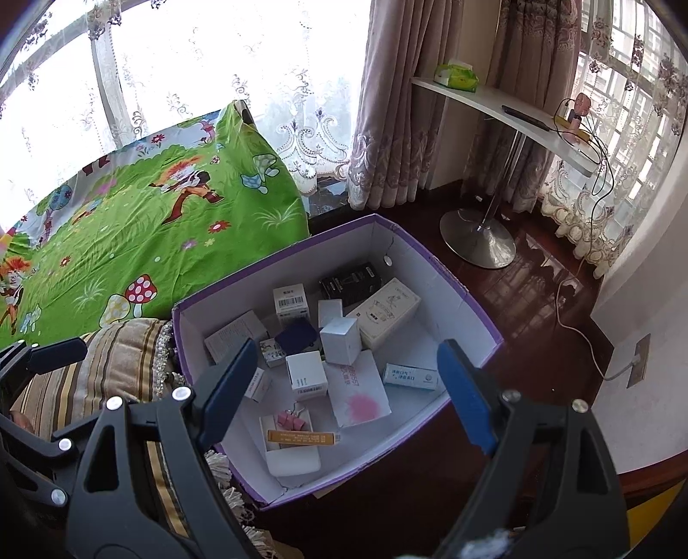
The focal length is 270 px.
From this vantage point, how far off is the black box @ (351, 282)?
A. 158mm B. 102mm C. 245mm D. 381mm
D
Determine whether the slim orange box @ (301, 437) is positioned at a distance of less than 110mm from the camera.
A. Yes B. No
B
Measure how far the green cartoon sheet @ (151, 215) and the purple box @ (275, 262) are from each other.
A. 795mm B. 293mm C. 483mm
B
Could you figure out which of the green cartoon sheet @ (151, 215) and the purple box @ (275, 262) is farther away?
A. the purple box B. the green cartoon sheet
B
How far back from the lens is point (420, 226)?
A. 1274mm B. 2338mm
A
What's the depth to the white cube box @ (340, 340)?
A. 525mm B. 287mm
B
